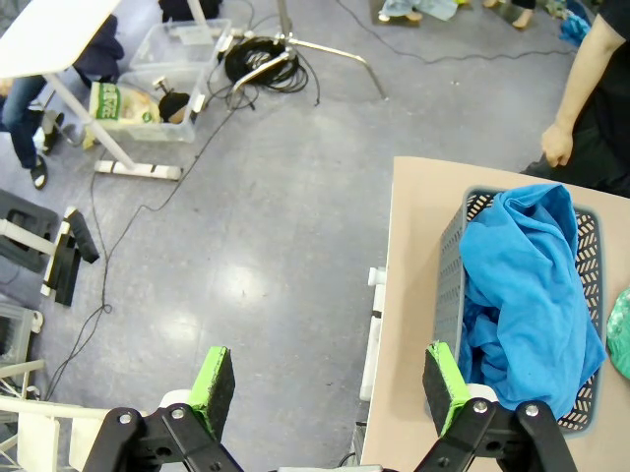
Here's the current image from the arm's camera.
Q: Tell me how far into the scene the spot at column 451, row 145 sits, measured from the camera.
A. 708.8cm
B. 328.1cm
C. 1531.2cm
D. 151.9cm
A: D
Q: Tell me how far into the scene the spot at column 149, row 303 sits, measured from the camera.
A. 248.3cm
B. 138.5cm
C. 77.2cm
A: B
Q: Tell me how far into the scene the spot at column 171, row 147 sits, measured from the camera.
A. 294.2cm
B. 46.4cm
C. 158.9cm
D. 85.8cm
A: C
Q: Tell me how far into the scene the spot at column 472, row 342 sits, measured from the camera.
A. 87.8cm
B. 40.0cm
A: B
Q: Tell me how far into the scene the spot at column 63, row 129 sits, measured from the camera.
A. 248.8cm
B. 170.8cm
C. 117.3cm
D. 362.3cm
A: B
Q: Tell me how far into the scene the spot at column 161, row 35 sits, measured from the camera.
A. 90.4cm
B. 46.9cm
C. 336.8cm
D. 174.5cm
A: D
